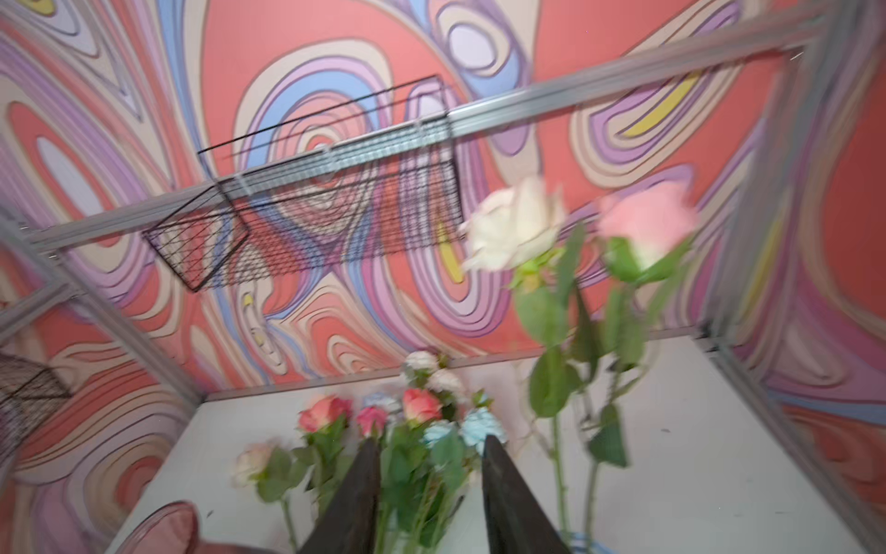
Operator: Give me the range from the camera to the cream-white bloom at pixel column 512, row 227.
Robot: About 21.7 cm.
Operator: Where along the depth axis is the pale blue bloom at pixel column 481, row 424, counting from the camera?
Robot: About 44.3 cm.
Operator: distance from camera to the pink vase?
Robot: About 36.2 cm.
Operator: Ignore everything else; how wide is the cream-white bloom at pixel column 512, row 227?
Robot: About 7.2 cm.
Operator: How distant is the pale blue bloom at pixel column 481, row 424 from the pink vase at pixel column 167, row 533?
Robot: About 39.9 cm.
